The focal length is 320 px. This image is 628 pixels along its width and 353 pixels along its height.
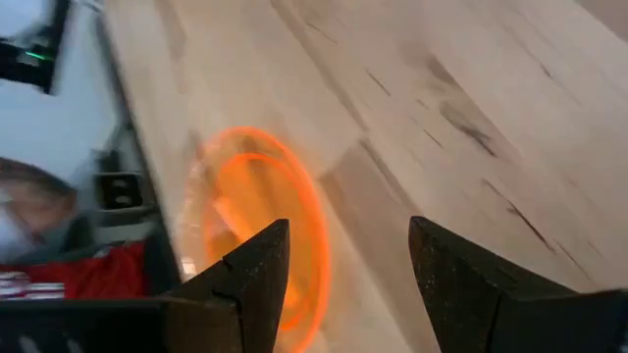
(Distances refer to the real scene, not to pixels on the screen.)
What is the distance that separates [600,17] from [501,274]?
0.104m

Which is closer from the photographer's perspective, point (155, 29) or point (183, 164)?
point (183, 164)

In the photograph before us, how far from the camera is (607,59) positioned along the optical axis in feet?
0.352

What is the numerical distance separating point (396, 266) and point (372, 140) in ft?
0.216

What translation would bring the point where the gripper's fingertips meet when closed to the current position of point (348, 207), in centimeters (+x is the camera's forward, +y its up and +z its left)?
(7.1, 0.2, -0.6)

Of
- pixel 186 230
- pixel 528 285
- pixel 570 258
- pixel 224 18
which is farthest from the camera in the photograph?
pixel 186 230

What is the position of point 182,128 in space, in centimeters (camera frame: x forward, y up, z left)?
(32.1, 4.9, 13.9)

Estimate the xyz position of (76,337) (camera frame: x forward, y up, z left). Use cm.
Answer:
(3.6, -1.8, 2.8)

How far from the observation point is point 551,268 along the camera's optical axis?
117mm

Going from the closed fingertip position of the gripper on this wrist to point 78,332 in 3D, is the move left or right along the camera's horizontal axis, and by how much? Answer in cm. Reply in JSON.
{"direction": "left", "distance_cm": 3.7}

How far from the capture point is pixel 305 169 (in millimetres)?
204

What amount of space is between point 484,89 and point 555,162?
0.040m

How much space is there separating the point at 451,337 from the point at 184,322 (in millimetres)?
66

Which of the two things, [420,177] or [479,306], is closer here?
[479,306]

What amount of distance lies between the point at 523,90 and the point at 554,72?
0.011 meters

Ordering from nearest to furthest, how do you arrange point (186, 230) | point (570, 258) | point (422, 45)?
point (570, 258)
point (422, 45)
point (186, 230)

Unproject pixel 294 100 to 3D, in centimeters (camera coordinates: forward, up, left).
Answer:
(21.1, 5.1, 1.6)

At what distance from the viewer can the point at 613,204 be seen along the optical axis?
4.17 inches

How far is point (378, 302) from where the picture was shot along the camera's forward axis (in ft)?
0.545

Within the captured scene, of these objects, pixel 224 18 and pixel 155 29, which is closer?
pixel 224 18

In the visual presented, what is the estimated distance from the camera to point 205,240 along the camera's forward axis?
0.284 meters

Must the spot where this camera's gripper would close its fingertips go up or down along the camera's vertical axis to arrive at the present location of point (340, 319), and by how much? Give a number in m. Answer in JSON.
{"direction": "down", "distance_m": 0.063}

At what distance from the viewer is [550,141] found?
0.386ft

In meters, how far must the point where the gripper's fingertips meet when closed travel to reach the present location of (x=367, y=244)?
0.066

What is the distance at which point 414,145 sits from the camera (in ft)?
0.506

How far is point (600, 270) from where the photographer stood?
108 millimetres

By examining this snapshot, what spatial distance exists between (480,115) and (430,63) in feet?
0.115
